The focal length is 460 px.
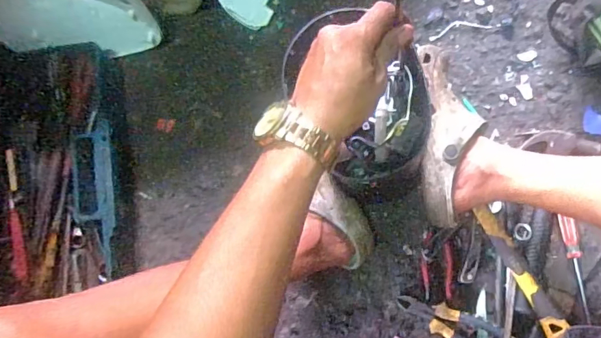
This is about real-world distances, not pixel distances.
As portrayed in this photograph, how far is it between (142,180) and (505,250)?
588 mm

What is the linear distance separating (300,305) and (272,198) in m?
0.433

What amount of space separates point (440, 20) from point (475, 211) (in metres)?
0.329

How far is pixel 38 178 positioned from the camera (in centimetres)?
75.4

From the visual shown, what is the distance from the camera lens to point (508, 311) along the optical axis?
649mm

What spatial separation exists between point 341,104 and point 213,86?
1.601ft

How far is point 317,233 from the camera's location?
25.32 inches

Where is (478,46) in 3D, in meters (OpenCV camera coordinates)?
(0.297, -0.204, 0.726)

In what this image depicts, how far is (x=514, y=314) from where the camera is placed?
25.25 inches

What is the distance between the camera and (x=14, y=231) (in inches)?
29.33

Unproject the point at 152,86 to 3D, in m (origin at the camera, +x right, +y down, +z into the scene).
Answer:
(-0.235, -0.136, 0.809)

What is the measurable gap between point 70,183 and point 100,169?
0.061 m

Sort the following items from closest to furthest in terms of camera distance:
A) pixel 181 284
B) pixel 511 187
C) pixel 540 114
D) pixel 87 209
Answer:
pixel 181 284 → pixel 511 187 → pixel 540 114 → pixel 87 209

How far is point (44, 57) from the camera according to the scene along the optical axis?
0.776 m

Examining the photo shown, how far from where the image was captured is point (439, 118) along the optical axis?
620 millimetres

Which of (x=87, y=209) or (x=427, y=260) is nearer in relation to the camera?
(x=427, y=260)

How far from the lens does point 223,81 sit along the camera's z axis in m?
0.807

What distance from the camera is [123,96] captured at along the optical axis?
2.653ft

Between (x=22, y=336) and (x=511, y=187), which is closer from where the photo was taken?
(x=22, y=336)

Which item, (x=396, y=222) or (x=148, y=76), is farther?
(x=148, y=76)

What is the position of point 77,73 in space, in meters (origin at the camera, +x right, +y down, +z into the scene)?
(-0.340, -0.150, 0.790)

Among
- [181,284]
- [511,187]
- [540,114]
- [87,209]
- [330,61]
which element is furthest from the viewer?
[87,209]

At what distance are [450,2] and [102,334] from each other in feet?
2.226
